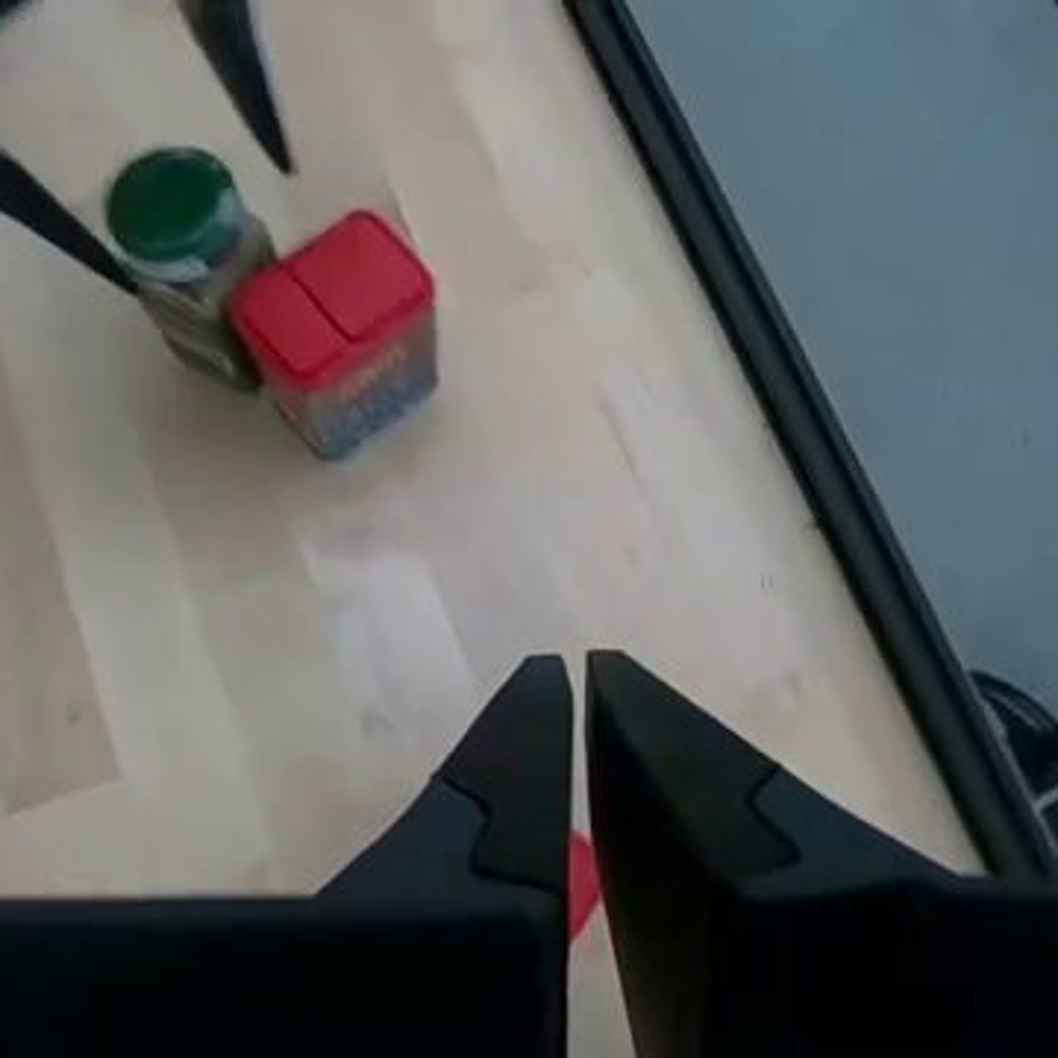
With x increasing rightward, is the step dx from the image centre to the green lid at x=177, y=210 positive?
No

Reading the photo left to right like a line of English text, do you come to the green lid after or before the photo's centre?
Before

